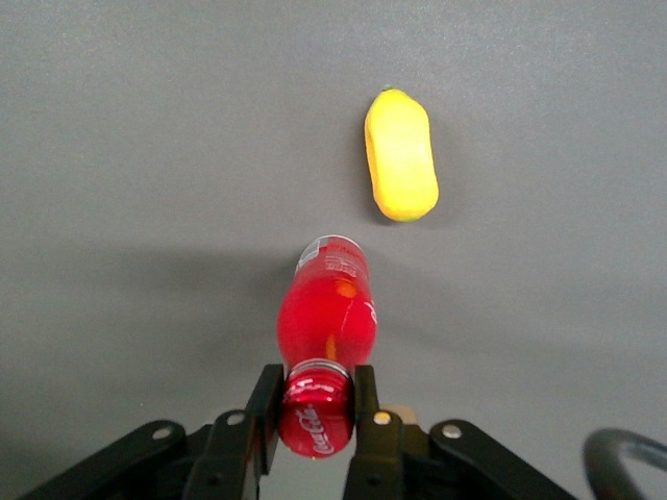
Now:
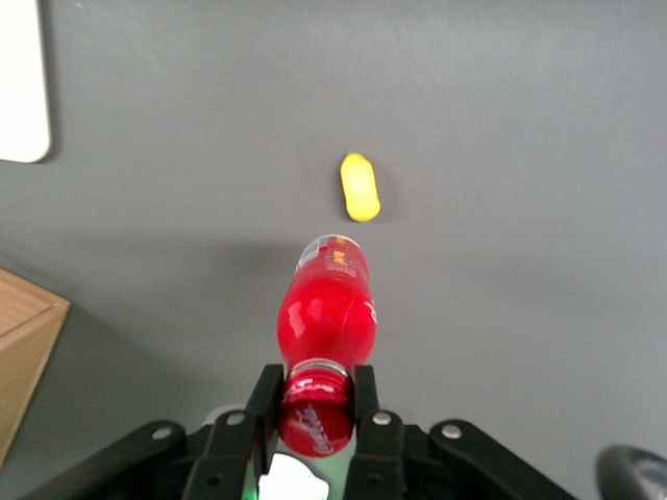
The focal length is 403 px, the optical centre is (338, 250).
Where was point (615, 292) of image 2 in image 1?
out of view
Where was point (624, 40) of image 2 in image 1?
out of view
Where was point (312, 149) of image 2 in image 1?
[314, 87]
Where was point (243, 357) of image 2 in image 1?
hidden
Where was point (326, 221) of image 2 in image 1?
[342, 221]
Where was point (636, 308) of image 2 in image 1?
out of view
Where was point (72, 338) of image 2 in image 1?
out of view
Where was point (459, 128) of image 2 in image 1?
[585, 50]
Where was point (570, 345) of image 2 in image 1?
out of view
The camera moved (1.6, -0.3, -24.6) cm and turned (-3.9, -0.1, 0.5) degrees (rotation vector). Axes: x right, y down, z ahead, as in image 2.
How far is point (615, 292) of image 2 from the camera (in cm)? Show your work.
In image 1: out of view, so can't triangulate
Estimated depth ≈ 58.1 cm
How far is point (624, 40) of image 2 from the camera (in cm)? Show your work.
In image 1: out of view, so can't triangulate
Estimated depth ≈ 48.3 cm
